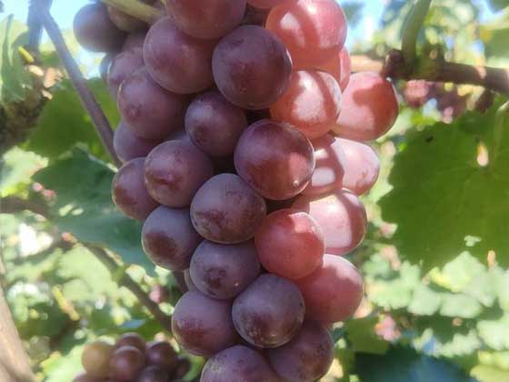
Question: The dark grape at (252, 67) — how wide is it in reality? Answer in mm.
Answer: The dark grape at (252, 67) is roughly 22 millimetres across.

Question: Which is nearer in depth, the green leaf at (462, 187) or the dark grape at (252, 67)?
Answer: Of the two, the green leaf at (462, 187) and the dark grape at (252, 67), the one nearest the camera is the dark grape.

